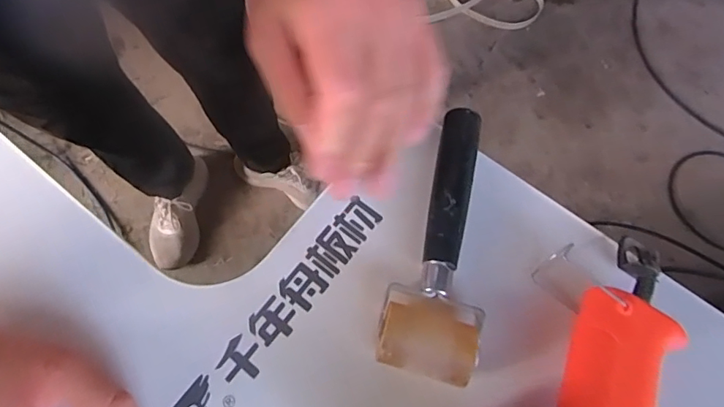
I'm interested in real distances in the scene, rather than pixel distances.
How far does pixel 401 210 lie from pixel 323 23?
0.475 feet

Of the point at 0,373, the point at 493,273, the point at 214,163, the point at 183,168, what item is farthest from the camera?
the point at 214,163

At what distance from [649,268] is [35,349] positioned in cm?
35.4

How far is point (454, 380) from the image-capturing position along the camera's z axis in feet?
0.890

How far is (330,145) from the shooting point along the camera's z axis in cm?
22.9

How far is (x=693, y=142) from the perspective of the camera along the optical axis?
53.28 inches

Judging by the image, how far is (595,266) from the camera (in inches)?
12.88

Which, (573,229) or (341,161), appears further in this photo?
(573,229)

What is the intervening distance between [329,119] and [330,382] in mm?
159

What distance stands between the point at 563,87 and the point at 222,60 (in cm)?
103.9

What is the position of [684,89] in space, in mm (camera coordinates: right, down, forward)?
(895, -319, 1394)

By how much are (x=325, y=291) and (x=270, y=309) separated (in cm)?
3.6

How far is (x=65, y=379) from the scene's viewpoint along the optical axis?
0.802 ft

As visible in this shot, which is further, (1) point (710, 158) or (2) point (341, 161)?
(1) point (710, 158)

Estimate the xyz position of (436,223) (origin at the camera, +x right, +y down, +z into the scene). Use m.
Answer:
(0.045, 0.012, 0.301)

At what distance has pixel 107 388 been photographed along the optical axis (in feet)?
0.826

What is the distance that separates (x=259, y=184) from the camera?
3.720 feet

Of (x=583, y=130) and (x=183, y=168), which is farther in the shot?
(x=583, y=130)

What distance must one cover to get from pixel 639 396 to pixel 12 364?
320 millimetres

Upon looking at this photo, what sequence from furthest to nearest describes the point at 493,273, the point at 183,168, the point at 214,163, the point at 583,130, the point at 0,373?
the point at 583,130, the point at 214,163, the point at 183,168, the point at 493,273, the point at 0,373

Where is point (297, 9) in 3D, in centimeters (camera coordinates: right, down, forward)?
(-3.1, -9.2, 22.3)

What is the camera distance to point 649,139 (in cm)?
136.2

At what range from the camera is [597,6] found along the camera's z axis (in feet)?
4.742
